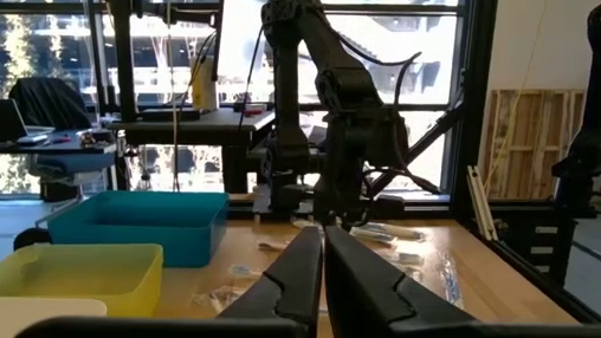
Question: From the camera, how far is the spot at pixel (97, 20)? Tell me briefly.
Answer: Approximately 2.87 m.

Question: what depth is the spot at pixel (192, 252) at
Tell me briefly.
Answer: The spot at pixel (192, 252) sits about 0.56 m away.

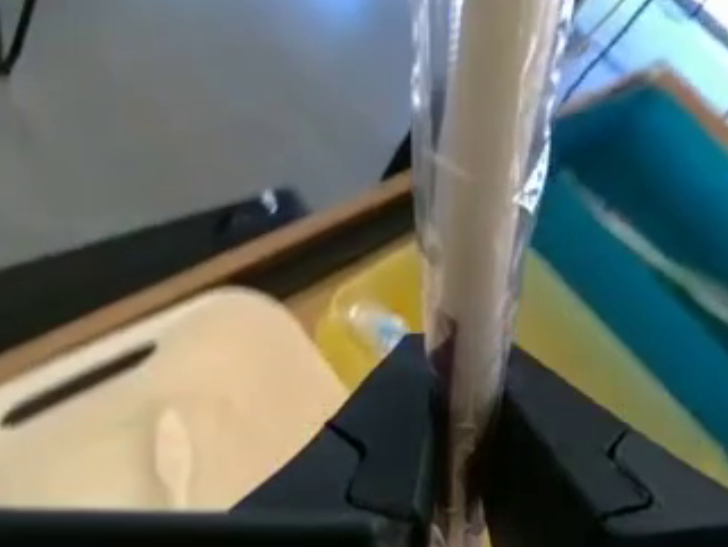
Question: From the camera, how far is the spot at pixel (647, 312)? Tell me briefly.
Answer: Approximately 0.41 m.

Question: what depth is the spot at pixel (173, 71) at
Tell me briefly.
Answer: The spot at pixel (173, 71) sits about 1.65 m away.

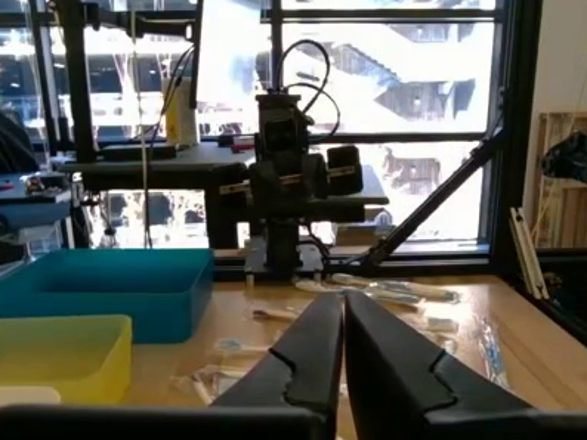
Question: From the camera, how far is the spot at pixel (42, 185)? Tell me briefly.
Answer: Approximately 2.27 m.

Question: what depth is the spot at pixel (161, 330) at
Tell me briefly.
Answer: The spot at pixel (161, 330) sits about 0.57 m away.

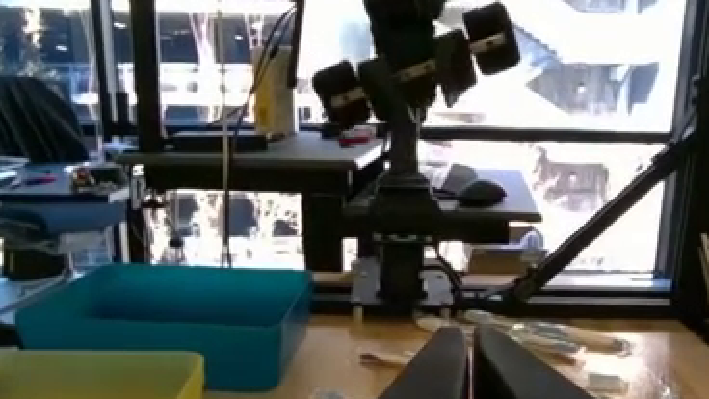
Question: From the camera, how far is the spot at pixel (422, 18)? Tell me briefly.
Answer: Approximately 0.58 m.

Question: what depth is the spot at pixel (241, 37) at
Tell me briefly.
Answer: The spot at pixel (241, 37) sits about 2.93 m away.

